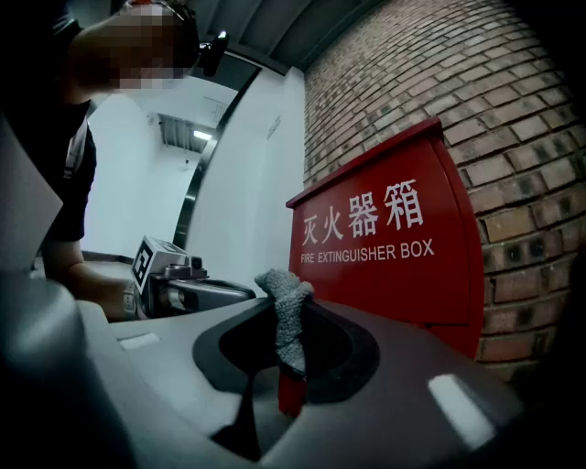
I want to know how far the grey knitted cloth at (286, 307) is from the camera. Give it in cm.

It's roughly 9.2 cm from the lens.

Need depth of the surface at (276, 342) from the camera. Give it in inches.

The surface at (276, 342) sits about 3.5 in away.

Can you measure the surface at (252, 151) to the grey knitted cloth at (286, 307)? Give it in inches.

~34.9 in

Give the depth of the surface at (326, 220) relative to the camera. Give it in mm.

Estimated at 258 mm.

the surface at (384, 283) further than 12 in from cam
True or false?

false

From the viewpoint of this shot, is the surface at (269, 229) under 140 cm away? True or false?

true

